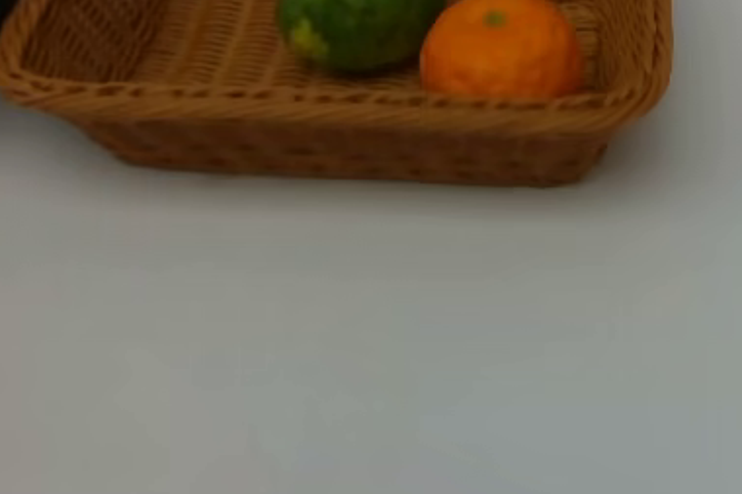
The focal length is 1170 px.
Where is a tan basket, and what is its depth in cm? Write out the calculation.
Position in the image: (313, 137)
Edge pixels: (10, 16), (672, 35)
Size in pixels = sqrt((672 - 10)^2 + (35 - 16)^2) = 662 px
Actual size ≈ 29.9 cm
Distance = focal length * actual size / size in pixels = 1170 * 29.9 / 662 = 52.8 cm
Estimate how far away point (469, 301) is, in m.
0.51
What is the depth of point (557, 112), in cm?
49.0
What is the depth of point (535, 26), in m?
0.53
